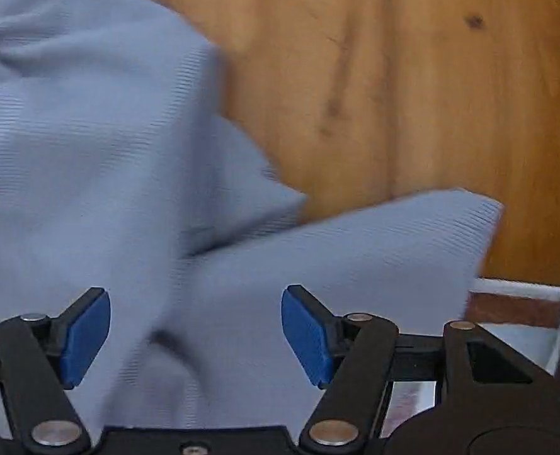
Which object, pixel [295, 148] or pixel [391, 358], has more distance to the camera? pixel [295, 148]
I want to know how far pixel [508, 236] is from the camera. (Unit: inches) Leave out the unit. 11.5
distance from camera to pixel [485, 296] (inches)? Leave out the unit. 11.3
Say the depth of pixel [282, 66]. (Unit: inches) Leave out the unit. 11.7
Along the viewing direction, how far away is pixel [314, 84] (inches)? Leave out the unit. 11.7
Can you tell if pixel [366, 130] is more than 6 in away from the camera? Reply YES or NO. YES.
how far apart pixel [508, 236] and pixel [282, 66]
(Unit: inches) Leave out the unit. 7.4
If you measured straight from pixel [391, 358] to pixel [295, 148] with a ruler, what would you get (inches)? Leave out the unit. 8.9
